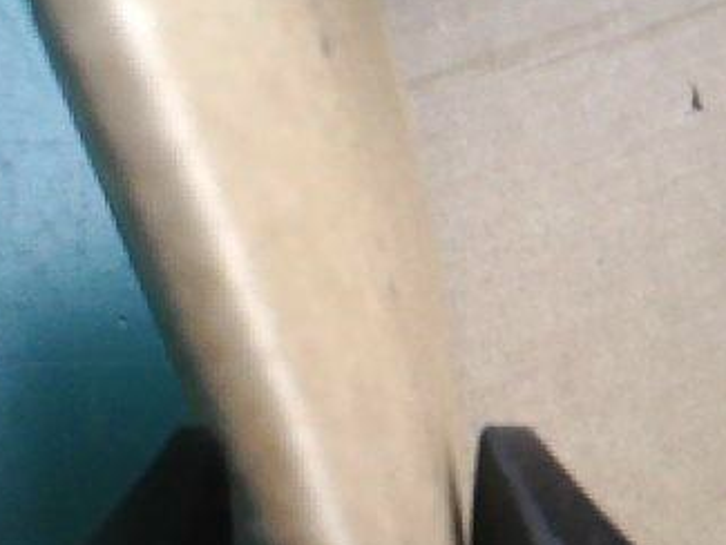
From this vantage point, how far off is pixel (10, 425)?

The camera is 246 millimeters from pixel (10, 425).

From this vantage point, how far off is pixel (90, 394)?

The camera is 252 millimeters from pixel (90, 394).

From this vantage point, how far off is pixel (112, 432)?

The camera is 252 millimeters from pixel (112, 432).

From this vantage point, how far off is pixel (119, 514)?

The camera is 96 millimeters from pixel (119, 514).

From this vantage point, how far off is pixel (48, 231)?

The camera is 256 millimeters from pixel (48, 231).

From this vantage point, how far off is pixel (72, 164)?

The camera is 261 millimeters from pixel (72, 164).

